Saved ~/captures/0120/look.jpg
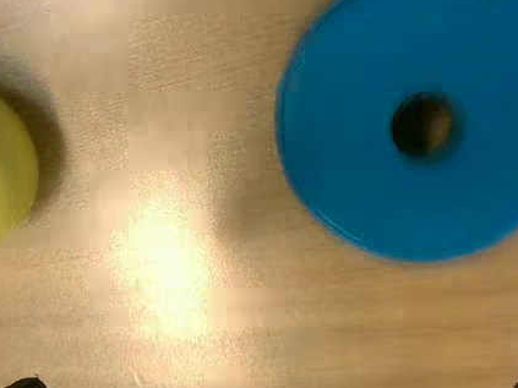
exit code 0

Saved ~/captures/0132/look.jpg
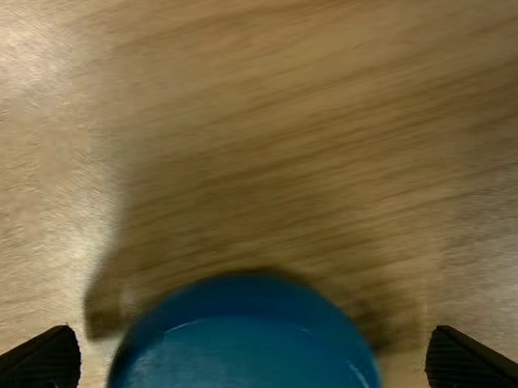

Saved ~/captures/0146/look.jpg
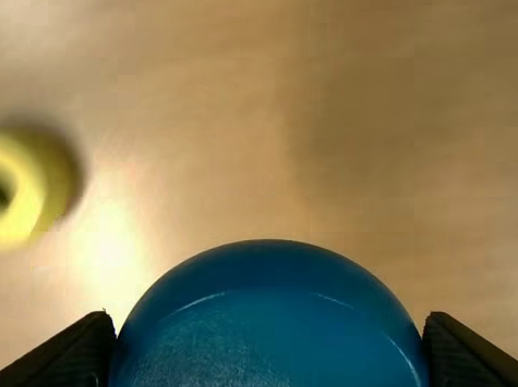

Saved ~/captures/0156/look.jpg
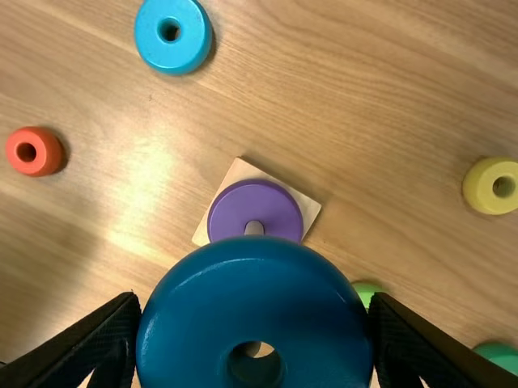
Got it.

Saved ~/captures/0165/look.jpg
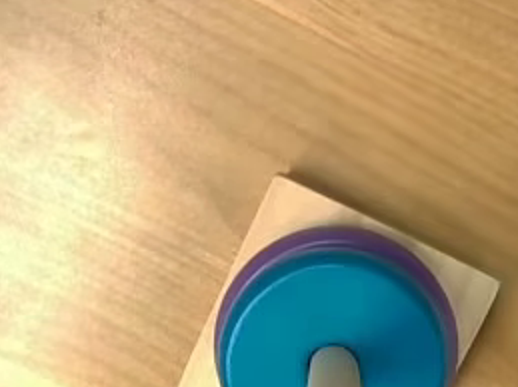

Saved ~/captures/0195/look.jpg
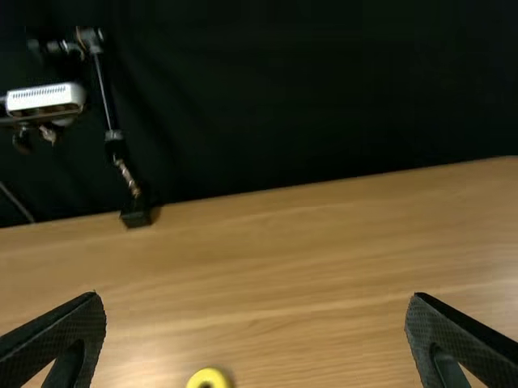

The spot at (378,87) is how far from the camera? ~0.551 m
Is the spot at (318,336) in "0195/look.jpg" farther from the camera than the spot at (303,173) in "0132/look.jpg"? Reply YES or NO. YES
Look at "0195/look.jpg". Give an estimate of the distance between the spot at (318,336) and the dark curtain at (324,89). ~0.403 m
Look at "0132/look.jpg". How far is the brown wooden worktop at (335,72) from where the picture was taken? ~0.083 m
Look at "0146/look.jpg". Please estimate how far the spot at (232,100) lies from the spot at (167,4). ~0.046 m
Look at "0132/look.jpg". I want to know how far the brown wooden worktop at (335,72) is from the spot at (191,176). ~0.040 m
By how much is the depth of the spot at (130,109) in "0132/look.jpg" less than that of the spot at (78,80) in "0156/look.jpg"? 0.187 m
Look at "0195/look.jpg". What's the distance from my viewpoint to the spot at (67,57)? ~0.522 m
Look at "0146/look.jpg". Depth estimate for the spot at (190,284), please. ~0.079 m
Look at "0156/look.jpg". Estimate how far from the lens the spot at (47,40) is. ~0.268 m
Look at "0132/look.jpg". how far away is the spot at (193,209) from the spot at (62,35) ~0.048 m
